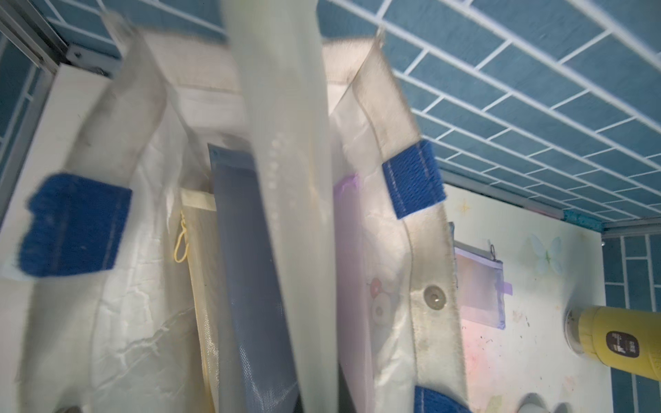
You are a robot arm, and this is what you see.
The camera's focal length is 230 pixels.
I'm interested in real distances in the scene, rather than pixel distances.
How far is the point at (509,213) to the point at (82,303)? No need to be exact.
25 in

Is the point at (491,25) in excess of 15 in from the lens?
no

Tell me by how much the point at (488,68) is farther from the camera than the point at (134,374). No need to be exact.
4 in

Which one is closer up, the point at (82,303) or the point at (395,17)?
the point at (82,303)

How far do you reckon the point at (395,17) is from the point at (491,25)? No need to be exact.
3 in

